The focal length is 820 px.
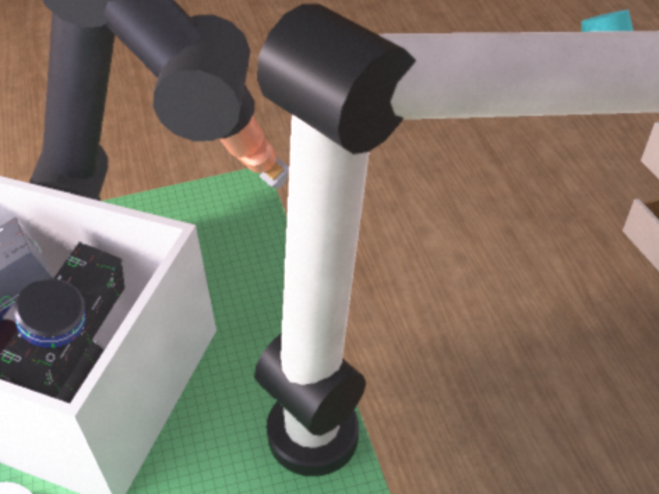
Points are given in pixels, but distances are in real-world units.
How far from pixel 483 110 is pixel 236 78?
314mm

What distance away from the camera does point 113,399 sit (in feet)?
3.004

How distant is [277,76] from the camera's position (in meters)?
0.679

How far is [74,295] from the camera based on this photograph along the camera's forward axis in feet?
3.245

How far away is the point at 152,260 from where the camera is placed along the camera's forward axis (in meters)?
1.093

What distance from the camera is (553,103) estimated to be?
2.389 feet

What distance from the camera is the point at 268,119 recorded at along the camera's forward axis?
2.720 metres

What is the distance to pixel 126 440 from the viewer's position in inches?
38.33

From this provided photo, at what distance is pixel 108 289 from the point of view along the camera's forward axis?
3.496 feet

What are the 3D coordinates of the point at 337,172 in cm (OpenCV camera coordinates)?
(0.6, -6.4, 71.8)

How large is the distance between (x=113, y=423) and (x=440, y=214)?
1.607m

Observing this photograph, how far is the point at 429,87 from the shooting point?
0.685 m

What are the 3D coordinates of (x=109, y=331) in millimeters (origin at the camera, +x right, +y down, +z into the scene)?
(-326, 125, 1185)

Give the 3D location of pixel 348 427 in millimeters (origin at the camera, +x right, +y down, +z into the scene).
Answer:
(24, 230, 1035)
